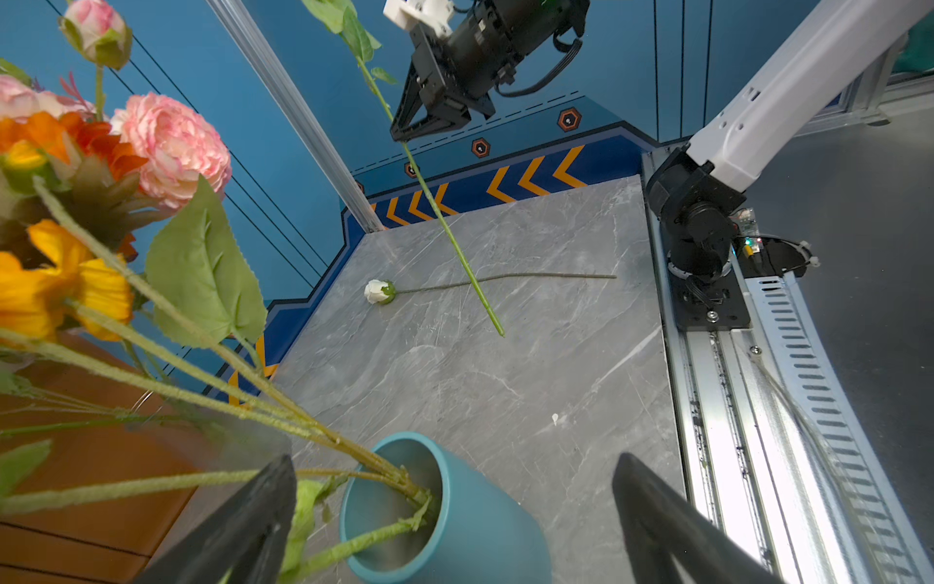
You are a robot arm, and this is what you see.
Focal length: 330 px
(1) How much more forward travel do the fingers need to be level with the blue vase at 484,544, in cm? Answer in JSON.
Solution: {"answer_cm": 4.7}
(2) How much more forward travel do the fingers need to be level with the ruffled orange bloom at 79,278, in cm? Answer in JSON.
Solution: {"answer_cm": 7.5}
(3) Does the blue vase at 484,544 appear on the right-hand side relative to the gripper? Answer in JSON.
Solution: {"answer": true}
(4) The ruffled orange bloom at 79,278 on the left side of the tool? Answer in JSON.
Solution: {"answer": true}
